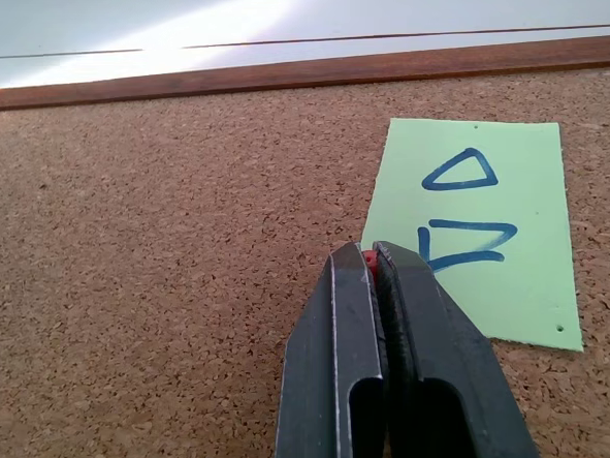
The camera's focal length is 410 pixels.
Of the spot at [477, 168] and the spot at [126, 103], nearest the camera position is the spot at [477, 168].
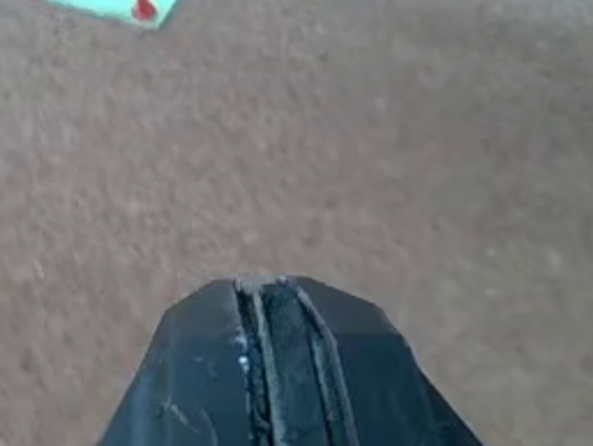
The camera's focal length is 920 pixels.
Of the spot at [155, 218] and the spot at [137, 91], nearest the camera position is the spot at [155, 218].
